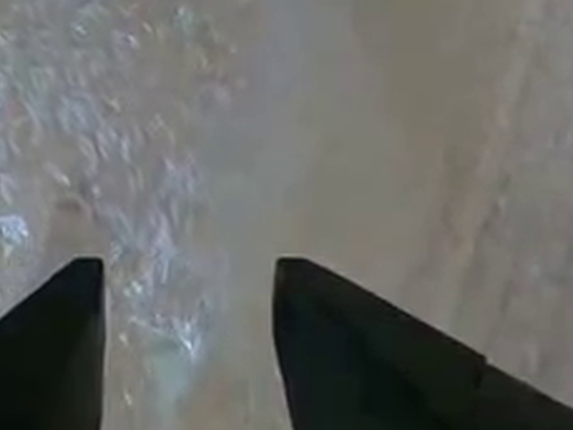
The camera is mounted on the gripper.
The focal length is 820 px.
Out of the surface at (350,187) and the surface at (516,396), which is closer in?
The surface at (516,396).
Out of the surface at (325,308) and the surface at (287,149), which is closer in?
The surface at (325,308).
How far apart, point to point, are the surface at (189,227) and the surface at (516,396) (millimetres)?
Approx. 125 millimeters.
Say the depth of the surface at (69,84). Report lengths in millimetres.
Approx. 184 millimeters.
